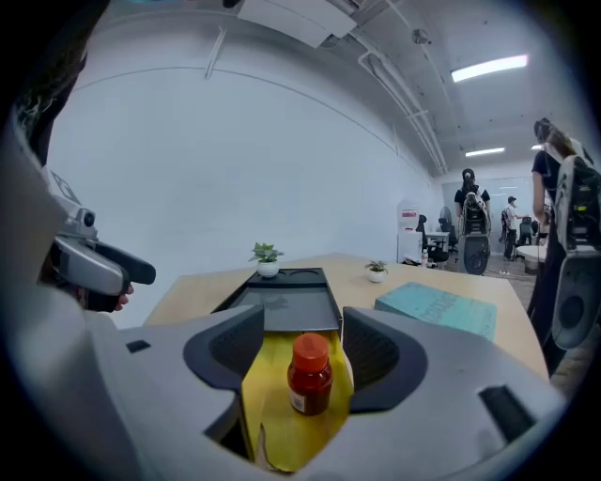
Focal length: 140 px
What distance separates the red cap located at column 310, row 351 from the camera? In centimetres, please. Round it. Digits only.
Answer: 10
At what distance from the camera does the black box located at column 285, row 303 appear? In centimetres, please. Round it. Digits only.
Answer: 26
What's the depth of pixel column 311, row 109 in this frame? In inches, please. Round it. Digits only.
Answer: 39
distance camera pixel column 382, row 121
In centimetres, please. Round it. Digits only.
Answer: 175
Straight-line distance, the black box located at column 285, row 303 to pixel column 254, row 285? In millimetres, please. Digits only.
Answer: 112
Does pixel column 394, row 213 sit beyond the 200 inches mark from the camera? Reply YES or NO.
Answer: NO
